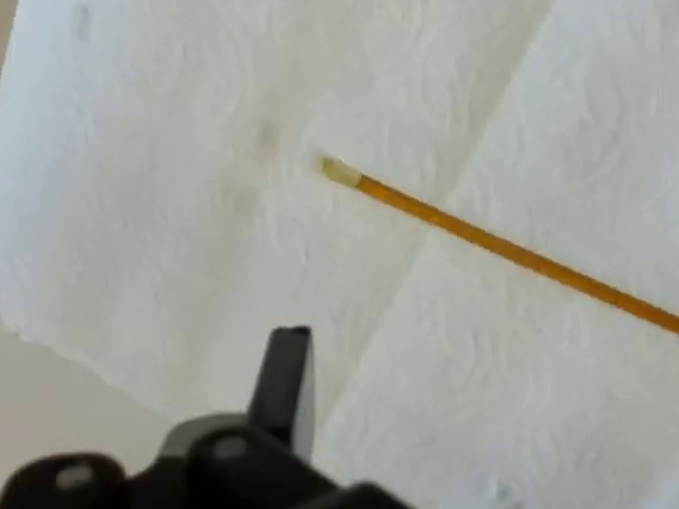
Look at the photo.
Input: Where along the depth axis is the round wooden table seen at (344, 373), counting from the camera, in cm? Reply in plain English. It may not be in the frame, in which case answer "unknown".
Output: unknown
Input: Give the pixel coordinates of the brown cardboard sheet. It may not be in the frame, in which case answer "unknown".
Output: unknown
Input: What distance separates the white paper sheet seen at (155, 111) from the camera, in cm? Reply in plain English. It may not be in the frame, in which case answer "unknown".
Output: 34.5 cm.
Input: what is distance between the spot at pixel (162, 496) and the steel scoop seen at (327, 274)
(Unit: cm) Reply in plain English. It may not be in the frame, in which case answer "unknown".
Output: unknown
